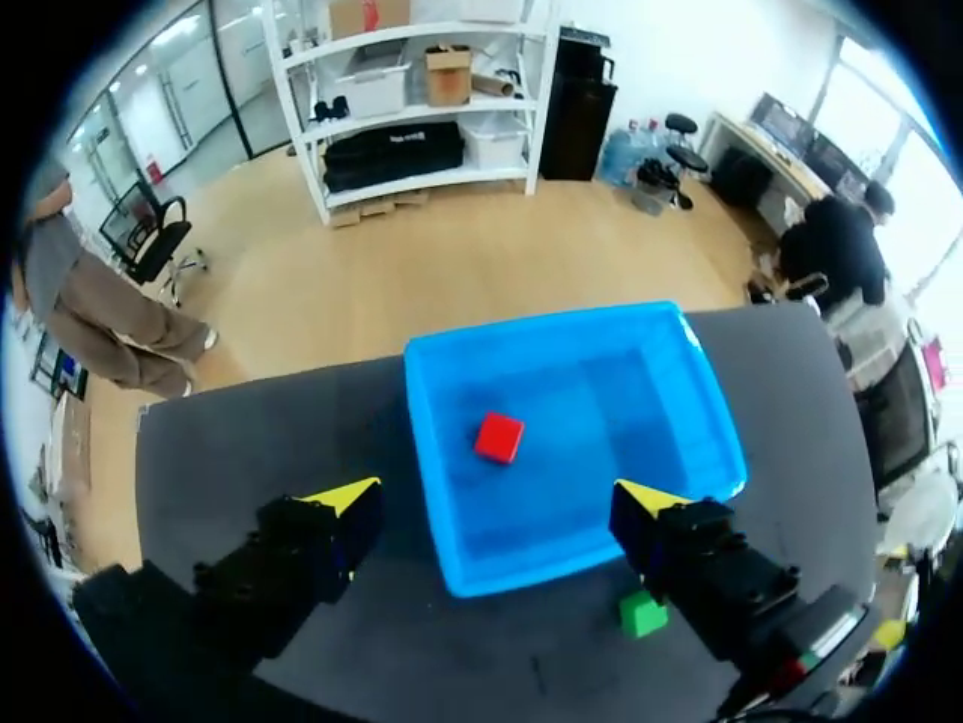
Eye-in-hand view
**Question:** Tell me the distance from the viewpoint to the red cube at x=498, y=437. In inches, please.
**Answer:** 8.7 in

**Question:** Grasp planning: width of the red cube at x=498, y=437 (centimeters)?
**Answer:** 3.0 cm

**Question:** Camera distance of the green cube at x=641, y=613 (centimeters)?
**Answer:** 16.8 cm

